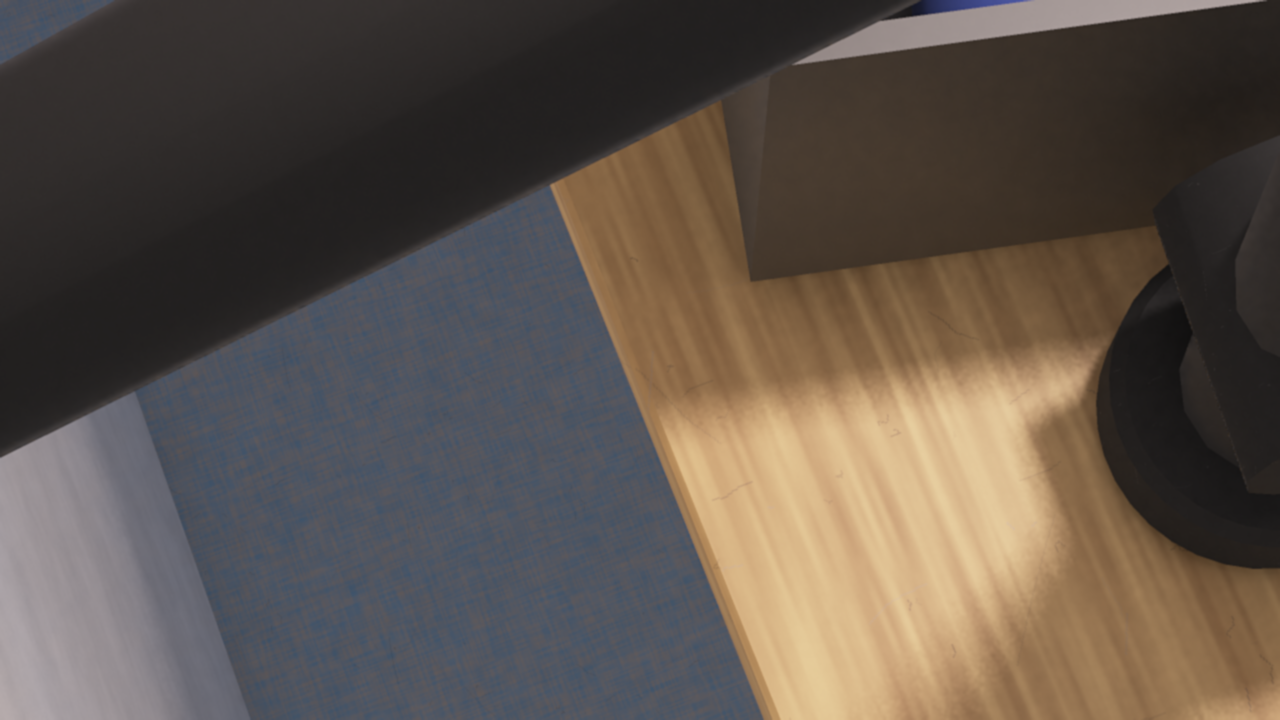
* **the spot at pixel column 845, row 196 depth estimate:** 855 millimeters
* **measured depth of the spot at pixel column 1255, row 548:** 865 millimeters
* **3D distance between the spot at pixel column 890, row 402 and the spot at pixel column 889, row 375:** 8 millimeters
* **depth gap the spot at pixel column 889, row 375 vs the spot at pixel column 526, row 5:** 488 millimeters
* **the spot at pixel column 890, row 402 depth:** 908 millimeters
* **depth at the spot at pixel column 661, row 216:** 925 millimeters
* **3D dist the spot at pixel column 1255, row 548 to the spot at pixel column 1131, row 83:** 147 millimeters
